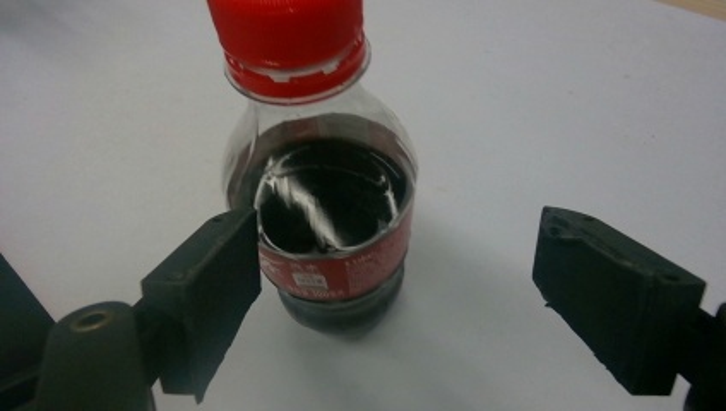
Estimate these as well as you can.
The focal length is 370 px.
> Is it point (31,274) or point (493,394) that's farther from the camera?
point (31,274)
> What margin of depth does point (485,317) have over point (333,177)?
0.07 metres
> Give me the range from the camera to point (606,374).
0.18 metres
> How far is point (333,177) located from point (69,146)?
0.26 metres
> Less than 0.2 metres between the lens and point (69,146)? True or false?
false
